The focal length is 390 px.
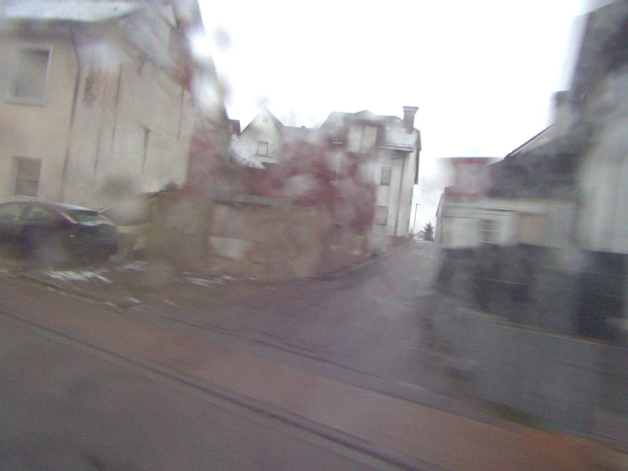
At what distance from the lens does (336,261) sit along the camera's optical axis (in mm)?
12936

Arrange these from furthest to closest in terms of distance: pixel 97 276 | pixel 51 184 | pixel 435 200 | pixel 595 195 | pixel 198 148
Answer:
pixel 51 184
pixel 198 148
pixel 97 276
pixel 595 195
pixel 435 200

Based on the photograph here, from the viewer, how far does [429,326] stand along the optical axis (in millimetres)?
6752

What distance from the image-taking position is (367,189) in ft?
54.9

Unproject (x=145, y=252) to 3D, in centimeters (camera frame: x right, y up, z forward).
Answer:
(-550, -54, 1305)

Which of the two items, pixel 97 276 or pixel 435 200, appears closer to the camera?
pixel 435 200

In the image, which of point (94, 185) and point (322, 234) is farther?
point (94, 185)

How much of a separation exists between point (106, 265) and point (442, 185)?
29.4 ft

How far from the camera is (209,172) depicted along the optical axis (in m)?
11.4

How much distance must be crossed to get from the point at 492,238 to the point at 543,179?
174 centimetres

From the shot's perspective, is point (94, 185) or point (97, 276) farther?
point (94, 185)

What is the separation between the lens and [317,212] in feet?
35.6

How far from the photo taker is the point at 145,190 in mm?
15631

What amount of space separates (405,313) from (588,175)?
4.67 meters

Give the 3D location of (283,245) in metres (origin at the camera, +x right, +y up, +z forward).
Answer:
(-0.83, -0.27, 10.83)

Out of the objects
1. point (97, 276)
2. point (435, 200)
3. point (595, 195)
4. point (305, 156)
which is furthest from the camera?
point (305, 156)

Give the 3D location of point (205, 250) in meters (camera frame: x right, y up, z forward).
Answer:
(-3.12, -0.42, 11.30)

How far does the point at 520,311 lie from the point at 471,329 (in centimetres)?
107

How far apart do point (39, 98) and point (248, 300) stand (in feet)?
35.2

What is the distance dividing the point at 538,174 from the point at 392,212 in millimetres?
18815

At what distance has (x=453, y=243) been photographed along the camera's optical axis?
953cm

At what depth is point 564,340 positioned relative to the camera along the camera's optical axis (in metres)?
3.60

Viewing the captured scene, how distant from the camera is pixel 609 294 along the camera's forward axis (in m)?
3.57
